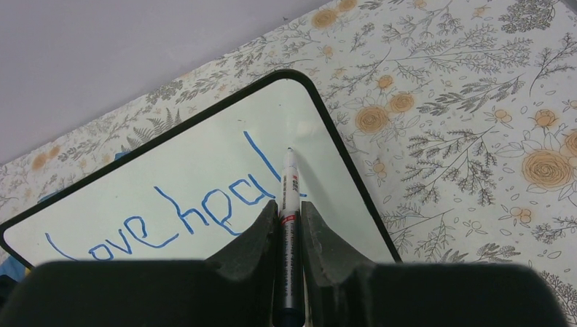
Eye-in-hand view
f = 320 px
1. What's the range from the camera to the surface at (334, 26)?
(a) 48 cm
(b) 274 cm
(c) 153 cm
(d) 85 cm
(a)
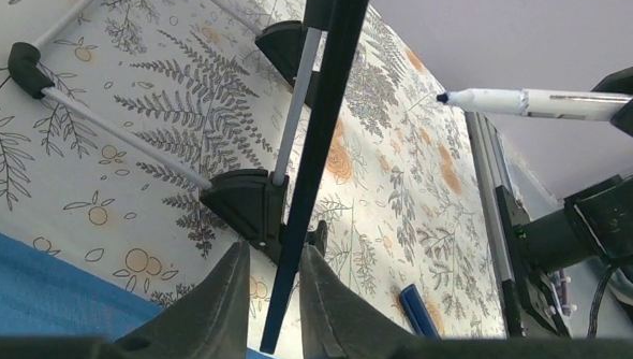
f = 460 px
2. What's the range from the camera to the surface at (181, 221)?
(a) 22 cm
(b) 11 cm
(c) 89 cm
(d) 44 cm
(a)
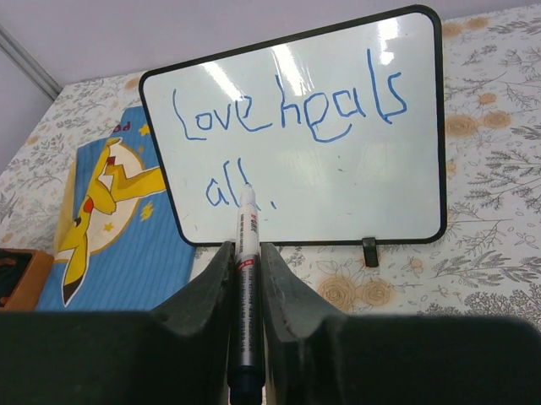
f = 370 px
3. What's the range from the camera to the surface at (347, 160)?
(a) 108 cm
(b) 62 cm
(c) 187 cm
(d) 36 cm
(d)
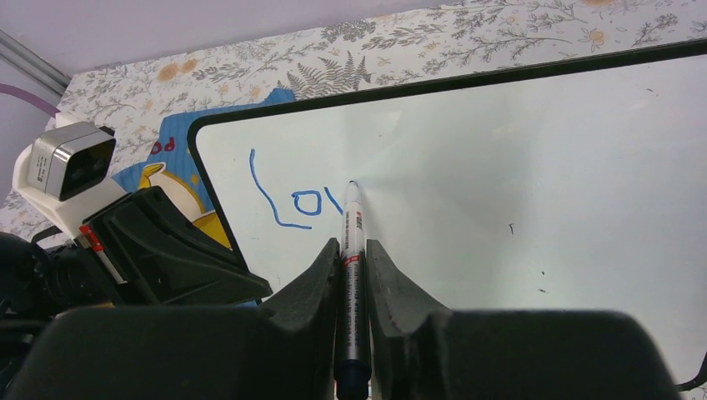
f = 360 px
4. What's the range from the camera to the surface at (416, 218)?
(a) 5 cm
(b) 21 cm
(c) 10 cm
(b)
